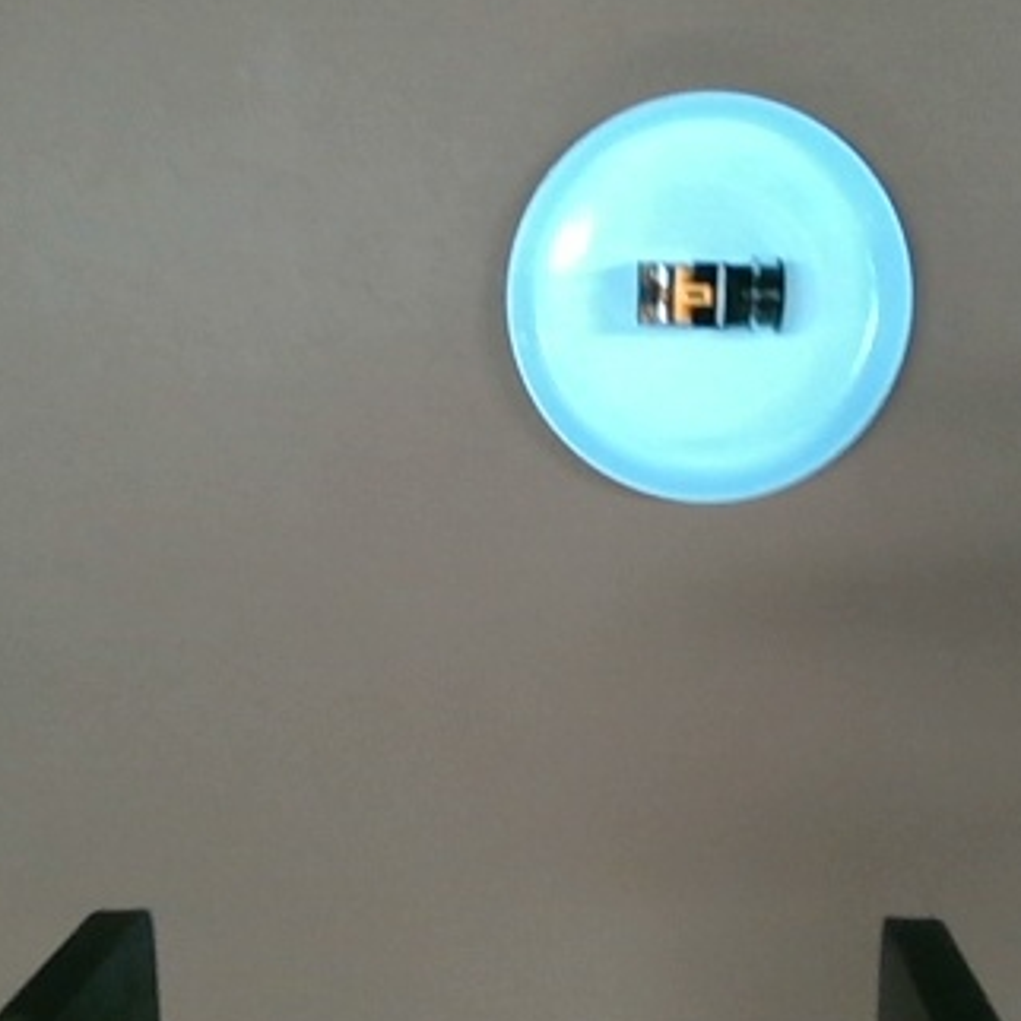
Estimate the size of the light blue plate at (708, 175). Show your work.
Real size: about 18.7 cm
Edge pixels: (710, 93), (710, 502)
Apparent size = 502 - 93 = 409 px
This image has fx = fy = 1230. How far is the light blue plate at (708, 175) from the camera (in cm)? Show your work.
Distance = focal length * real size / apparent size = 1230 * 18.7 / 409 = 56.2 cm
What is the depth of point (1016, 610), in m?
0.60
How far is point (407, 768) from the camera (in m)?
0.64
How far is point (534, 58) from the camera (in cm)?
56.8
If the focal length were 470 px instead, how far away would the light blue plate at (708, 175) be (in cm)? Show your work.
Distance = focal length * real size / apparent size = 470 * 18.7 / 409 = 21.5 cm
